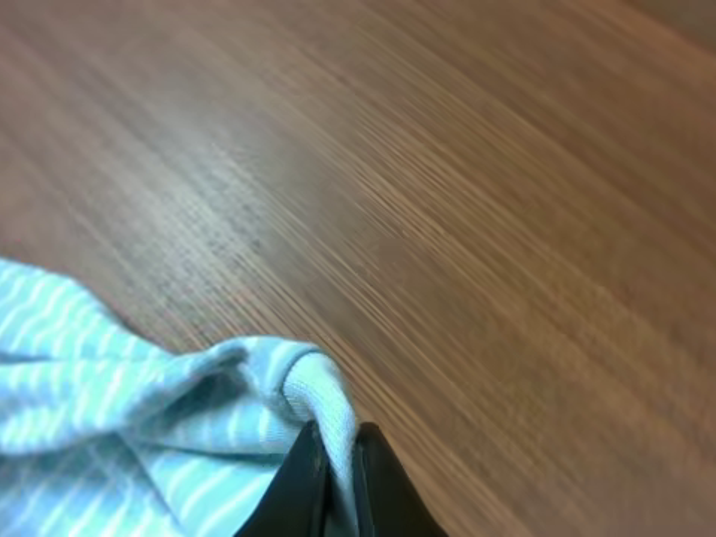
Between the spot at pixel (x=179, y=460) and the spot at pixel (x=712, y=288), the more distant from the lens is the spot at pixel (x=712, y=288).
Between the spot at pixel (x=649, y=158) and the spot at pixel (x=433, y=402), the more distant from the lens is the spot at pixel (x=649, y=158).
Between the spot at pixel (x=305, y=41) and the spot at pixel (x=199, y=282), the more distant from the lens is the spot at pixel (x=305, y=41).
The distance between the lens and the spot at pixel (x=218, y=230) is 21.3 centimetres.
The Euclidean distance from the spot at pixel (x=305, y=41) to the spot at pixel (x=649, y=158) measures 17.5 centimetres.
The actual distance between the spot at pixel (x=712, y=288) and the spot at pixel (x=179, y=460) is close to 21.7 centimetres.
